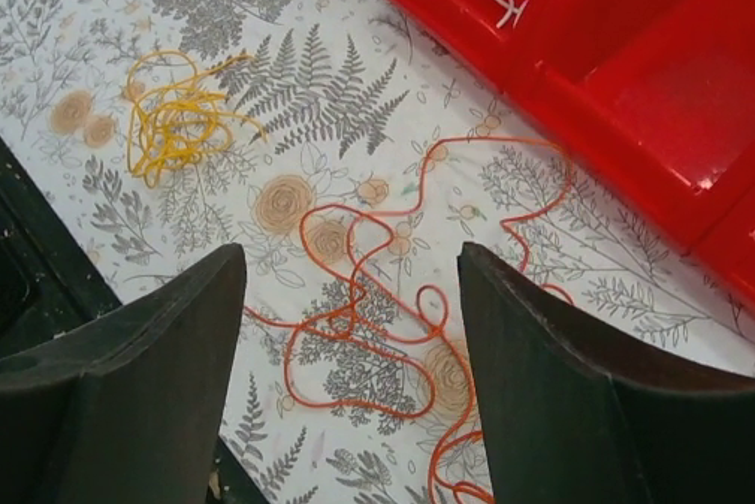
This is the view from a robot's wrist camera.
The gripper tips — how far from the red tray near [670, 48]?
I'd put it at 26.8 cm.
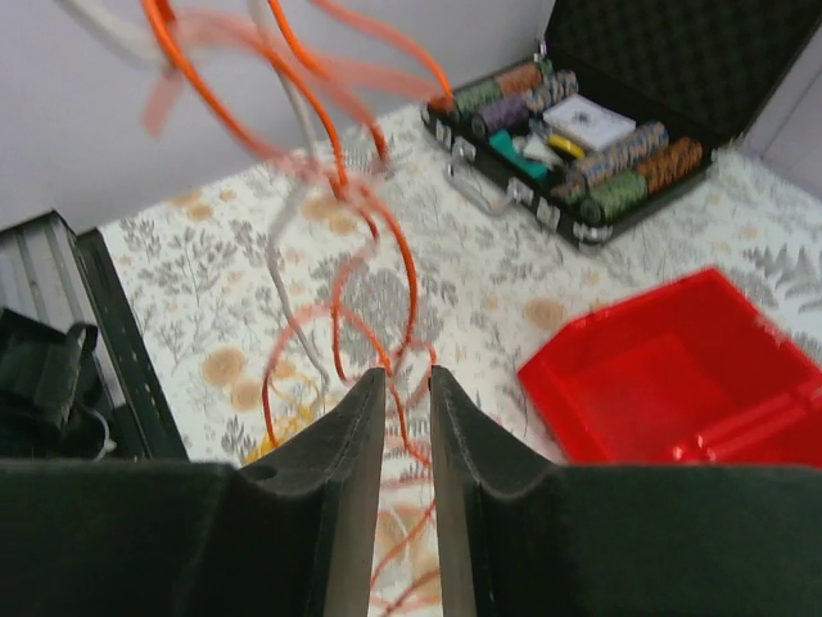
The gripper tips — how far from the red tray near [672, 375]?
I'd put it at 37.0 cm.
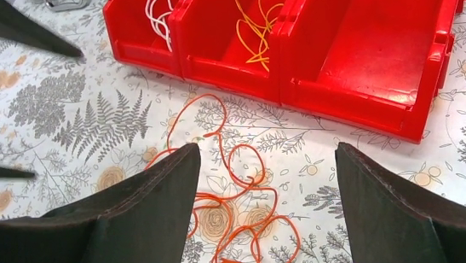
The gripper tips — how far from the red tray near [361, 38]?
I'd put it at 22.4 cm.
